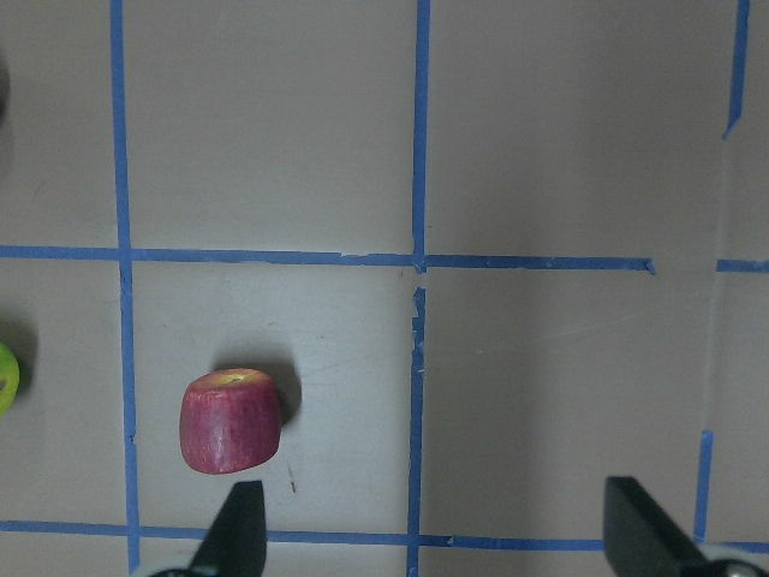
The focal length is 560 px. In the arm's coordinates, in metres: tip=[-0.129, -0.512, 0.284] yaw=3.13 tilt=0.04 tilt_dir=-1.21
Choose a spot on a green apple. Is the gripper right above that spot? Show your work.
Green apple: at (9, 367)
Going straight down, the gripper lands at: (411, 334)
Gap right in the image ≈ -0.323 m
Gap up in the image ≈ -0.018 m
Image right, in the arm's axes = (cos(yaw), sin(yaw)) = (cos(3.13), sin(3.13)) = (-1.000, 0.012)
Image up, in the arm's axes = (-sin(yaw), cos(yaw)) = (-0.012, -1.000)
Move = gap right * image right + gap up * image up = -0.323 * (-1.000, 0.012) + (-0.018) * (-0.012, -1.000) = (0.323, 0.014) m
Goal = tip + move = (-0.129, -0.512) + (0.323, 0.014) = (0.194, -0.498) m
Distance to move = sqrt(0.323^2 + 0.014^2) = 0.323 m
Lined up (within 0.02 m)? 0.323 >= 0.02, so no
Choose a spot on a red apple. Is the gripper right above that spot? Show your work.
Red apple: at (231, 408)
Going straight down, the gripper lands at: (411, 334)
Gap right in the image ≈ -0.131 m
Gap up in the image ≈ -0.042 m
Image right, in the arm's axes = (cos(yaw), sin(yaw)) = (cos(3.13), sin(3.13)) = (-1.000, 0.012)
Image up, in the arm's axes = (-sin(yaw), cos(yaw)) = (-0.012, -1.000)
Move = gap right * image right + gap up * image up = -0.131 * (-1.000, 0.012) + (-0.042) * (-0.012, -1.000) = (0.132, 0.040) m
Goal = tip + move = (-0.129, -0.512) + (0.132, 0.040) = (0.003, -0.472) m
Distance to move = sqrt(0.132^2 + 0.040^2) = 0.138 m
Lined up (within 0.02 m)? 0.138 >= 0.02, so no
